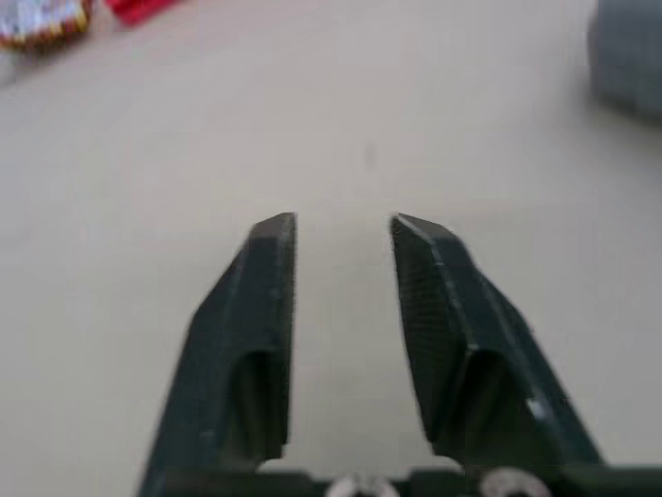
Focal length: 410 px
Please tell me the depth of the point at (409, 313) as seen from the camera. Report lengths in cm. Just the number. 8.1
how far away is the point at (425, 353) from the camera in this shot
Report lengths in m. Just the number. 0.071
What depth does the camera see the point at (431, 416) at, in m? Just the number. 0.069
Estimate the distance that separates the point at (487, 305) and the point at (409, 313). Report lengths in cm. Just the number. 2.1
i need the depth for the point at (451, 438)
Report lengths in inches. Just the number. 2.6
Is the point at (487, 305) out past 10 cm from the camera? No
